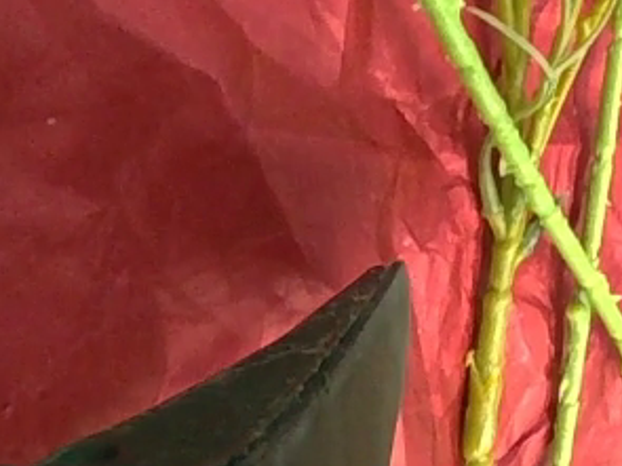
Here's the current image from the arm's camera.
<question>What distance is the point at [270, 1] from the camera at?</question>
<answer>The point at [270, 1] is at a depth of 5.8 inches.</answer>
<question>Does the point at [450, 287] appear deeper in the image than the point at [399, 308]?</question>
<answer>Yes.</answer>
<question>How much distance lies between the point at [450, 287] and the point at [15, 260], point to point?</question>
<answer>Measured in 3D, the distance from the point at [450, 287] to the point at [15, 260] is 3.3 inches.</answer>
